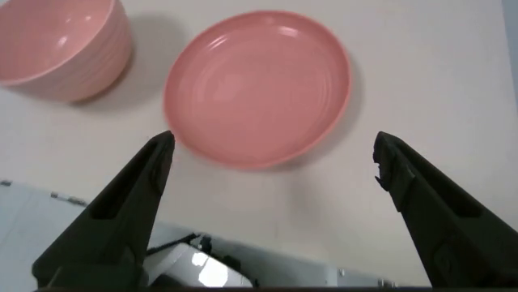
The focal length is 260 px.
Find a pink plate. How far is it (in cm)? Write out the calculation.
Location: (259, 85)
Edges: (165, 90), (350, 90)
Size in the image = 350 − 165 = 185 px
Physical size ≈ 16.5 cm
Depth = focal length × physical size / size in the image = 260 × 16.5 / 185 = 23.2 cm
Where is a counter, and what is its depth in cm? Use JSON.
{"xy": [429, 97], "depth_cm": 21.0}
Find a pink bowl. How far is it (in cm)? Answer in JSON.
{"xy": [57, 40], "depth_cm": 29.8}
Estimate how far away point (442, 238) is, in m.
0.079
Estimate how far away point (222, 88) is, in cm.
25.5
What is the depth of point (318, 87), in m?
0.228
